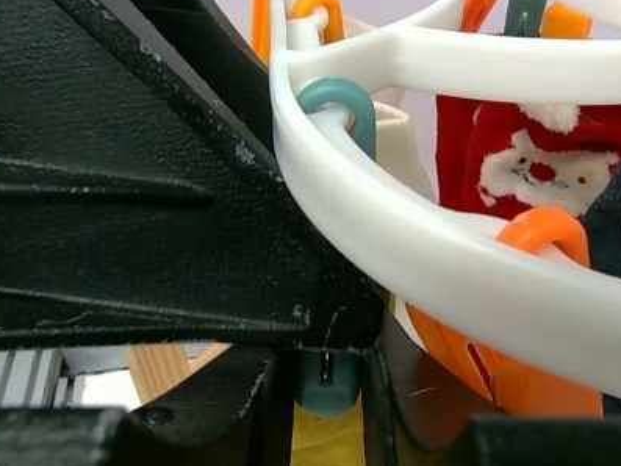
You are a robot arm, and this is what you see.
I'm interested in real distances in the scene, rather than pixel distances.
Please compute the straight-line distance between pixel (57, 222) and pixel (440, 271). 62 millimetres.
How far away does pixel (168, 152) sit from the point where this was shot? 100 millimetres.
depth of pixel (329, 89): 104 millimetres.
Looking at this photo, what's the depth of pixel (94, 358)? 692 millimetres.
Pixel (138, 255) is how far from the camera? 103 millimetres.
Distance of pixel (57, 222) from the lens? 101 millimetres.
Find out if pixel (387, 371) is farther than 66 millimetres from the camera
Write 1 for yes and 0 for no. 1
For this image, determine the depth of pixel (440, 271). 86 millimetres.
